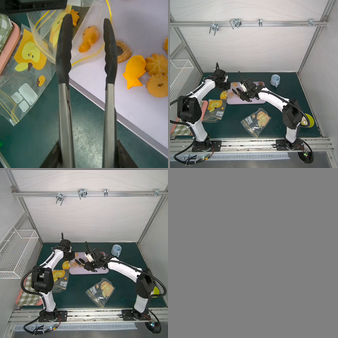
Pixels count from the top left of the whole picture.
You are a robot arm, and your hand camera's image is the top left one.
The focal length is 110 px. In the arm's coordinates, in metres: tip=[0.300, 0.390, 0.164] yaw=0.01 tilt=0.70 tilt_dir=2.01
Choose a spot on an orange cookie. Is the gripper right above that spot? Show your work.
Orange cookie: pixel (90, 38)
Spot straight below the gripper: (87, 146)
Error right in the picture ≈ -0.039 m (measured parallel to the ground, though from here the point appears right of the landing spot)
Error up in the picture ≈ 0.177 m
Picture right, in the arm's axes = (cos(yaw), sin(yaw)) = (cos(0.01), sin(0.01)) = (1.000, 0.010)
Picture up, in the arm's axes = (-sin(yaw), cos(yaw)) = (-0.010, 1.000)
Move = error right × picture right + error up × picture up = -0.039 × (1.000, 0.010) + 0.177 × (-0.010, 1.000) = (-0.041, 0.177) m
Goal = tip + move = (0.300, 0.390) + (-0.041, 0.177) = (0.259, 0.567) m
Length of the move = √((-0.041)² + 0.177²) = 0.182 m
Lined up (within 0.02 m)? 0.182 ≥ 0.02, so no
